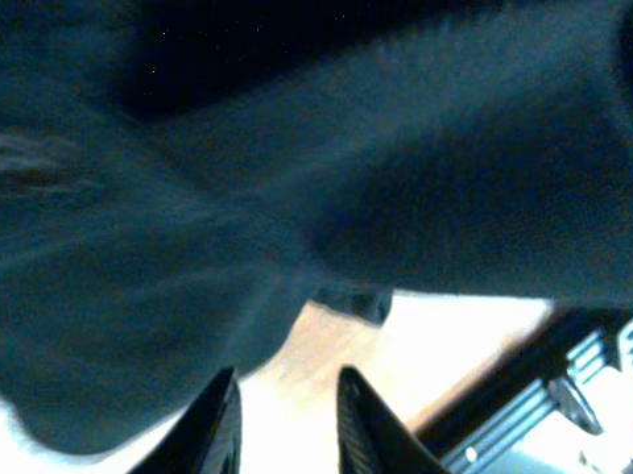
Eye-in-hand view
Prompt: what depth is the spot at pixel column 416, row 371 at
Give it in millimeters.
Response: 238 millimeters

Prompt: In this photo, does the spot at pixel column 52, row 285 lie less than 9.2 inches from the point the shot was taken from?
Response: yes

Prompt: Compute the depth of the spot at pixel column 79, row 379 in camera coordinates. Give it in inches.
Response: 5.8 inches

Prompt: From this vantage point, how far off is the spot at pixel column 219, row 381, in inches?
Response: 3.3 inches

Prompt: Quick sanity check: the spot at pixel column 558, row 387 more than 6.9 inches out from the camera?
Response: yes

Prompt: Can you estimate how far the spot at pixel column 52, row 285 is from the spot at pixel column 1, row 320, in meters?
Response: 0.019 meters

